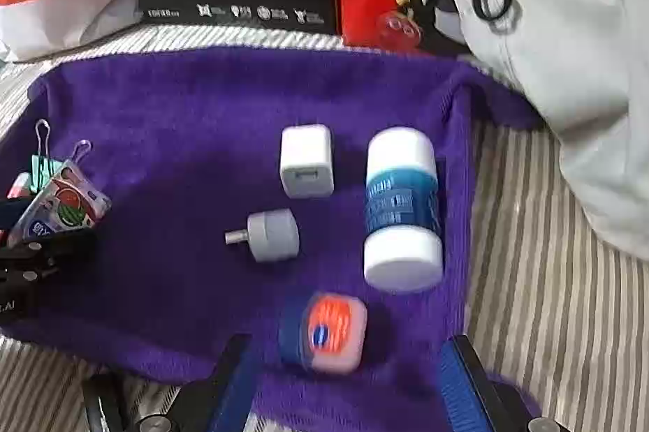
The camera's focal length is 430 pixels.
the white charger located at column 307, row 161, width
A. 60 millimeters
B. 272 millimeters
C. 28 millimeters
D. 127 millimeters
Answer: C
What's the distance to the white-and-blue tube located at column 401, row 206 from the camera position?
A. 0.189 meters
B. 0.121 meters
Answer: A
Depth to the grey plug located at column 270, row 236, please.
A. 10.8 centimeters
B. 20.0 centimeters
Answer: B
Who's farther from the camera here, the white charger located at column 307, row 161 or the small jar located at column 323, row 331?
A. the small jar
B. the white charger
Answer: B
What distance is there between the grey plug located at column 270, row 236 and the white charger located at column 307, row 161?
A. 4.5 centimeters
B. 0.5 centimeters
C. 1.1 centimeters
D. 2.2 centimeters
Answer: A
